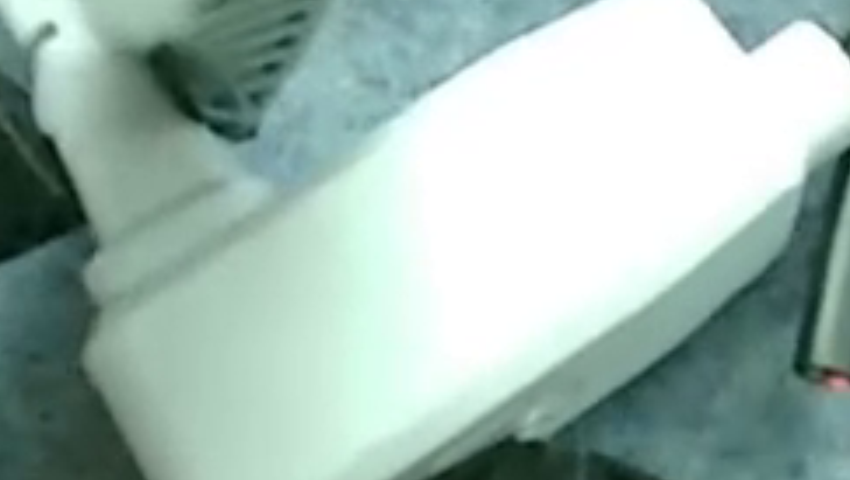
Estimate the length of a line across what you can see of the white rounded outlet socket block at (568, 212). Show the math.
Physical size ≈ 6.1 cm
Endpoints: (147, 476), (838, 44)
Size in pixels = √((838 - 147)² + (476 - 44)²) = 815 px
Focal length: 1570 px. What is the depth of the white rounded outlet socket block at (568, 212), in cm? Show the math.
Depth = focal length · physical size / size in pixels = 1570 · 6.1 / 815 = 11.8 cm
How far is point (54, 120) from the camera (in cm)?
12.0
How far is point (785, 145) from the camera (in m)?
0.120
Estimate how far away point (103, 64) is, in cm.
12.2
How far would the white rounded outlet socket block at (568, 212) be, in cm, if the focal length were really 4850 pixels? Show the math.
Depth = focal length · physical size / size in pixels = 4850 · 6.1 / 815 = 36.3 cm
